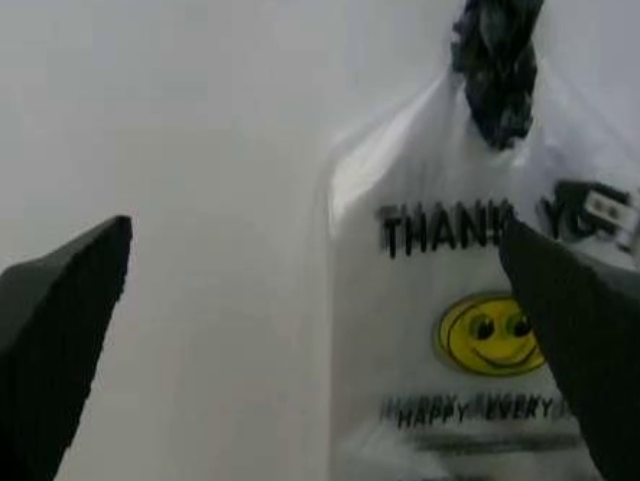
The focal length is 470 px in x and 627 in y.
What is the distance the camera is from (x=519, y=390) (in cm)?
48.6

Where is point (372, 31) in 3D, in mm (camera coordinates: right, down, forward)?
(51, -153, 460)

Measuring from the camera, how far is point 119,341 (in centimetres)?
45.7

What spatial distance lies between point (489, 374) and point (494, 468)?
72 mm

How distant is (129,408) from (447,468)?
327mm

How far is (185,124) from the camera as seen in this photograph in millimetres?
443

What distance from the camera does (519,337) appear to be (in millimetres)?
483

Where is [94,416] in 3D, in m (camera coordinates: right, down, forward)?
(-0.231, 0.136, 0.463)

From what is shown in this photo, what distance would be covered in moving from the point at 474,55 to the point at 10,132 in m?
0.445

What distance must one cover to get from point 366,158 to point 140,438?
314mm

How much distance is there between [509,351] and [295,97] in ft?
0.929

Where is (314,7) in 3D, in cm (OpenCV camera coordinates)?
(-0.5, -16.8, 44.9)

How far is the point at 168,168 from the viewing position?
44.5cm

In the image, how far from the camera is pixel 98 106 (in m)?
0.428

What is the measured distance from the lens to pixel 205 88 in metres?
0.442

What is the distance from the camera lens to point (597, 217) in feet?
1.547

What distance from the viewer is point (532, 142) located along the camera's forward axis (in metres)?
0.466

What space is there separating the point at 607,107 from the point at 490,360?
0.752 feet
